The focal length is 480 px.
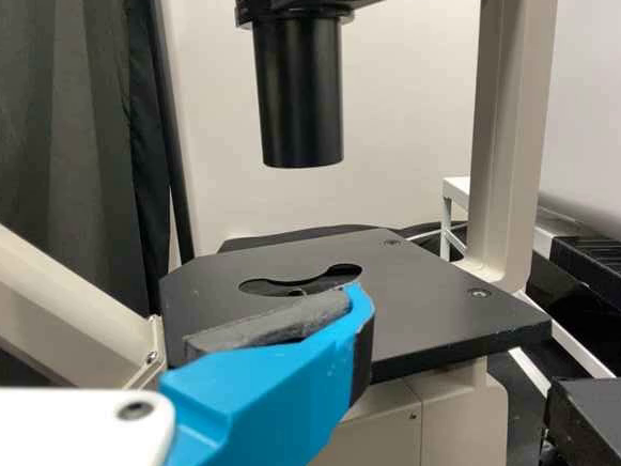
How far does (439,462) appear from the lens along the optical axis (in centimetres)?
29.2

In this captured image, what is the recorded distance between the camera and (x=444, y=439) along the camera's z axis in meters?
0.29

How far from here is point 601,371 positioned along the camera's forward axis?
0.35 meters

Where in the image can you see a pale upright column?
(507, 143)

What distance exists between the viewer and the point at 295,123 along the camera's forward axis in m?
0.24

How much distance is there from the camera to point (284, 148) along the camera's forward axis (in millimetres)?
248

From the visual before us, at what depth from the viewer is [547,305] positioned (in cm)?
46.1

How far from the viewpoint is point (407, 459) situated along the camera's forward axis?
0.28 meters

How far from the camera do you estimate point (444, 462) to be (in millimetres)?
293

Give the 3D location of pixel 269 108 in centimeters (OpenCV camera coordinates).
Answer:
(-2.1, -6.4, 24.6)
